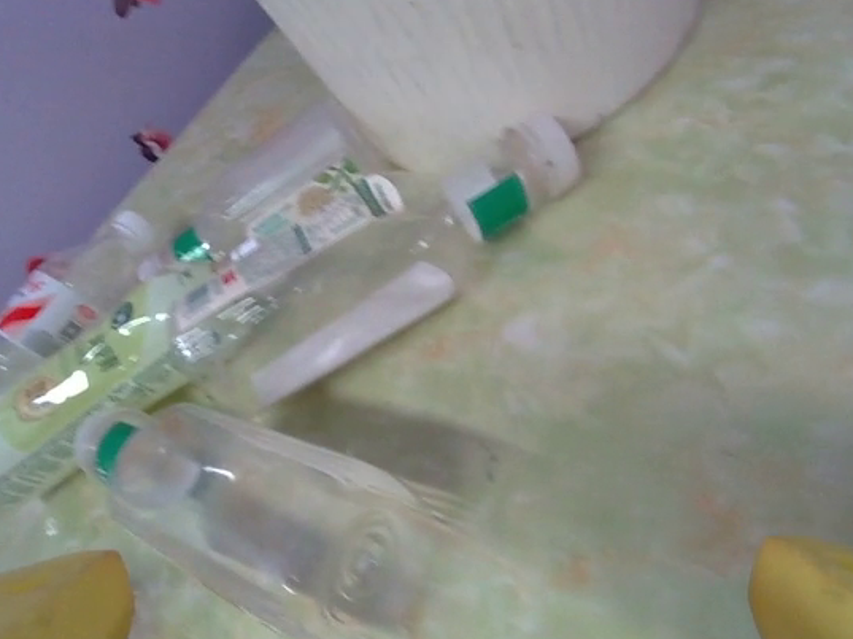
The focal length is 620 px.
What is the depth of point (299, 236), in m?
0.29
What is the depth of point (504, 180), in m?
0.28
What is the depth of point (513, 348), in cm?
27.5
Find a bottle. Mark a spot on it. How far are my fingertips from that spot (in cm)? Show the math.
Where the fingertips would meet: pixel (438, 575), depth: about 9.3 cm
Bottle: pixel (304, 534), depth: about 20.6 cm
Forward = object depth - fingertip depth = 20.6 - 9.3 = 11.3 cm
Right of the fingertips: about -4.3 cm
Down from the fingertips: about 3.1 cm
Straight-line distance = sqrt(forward^2 + right^2 + down^2) = sqrt(11.3^2 + (-4.3)^2 + 3.1^2) = 12.5 cm
